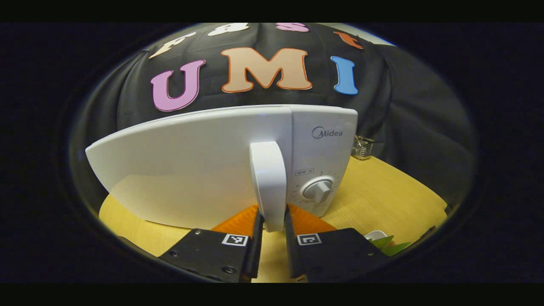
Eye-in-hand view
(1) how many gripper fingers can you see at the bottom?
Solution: there are two gripper fingers.
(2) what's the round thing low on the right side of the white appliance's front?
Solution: it's a control knob.
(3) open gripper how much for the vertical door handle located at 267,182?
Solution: 2 centimetres.
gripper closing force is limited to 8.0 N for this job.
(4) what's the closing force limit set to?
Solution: it's set to 8.0 N.
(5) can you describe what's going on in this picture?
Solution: a two-fingered gripper is reaching toward the handle of a white midea microwave on a yellow table. behind it is a dark cloth with big colourful letters on it. the view is through a round fisheye lens, so the edges are black.
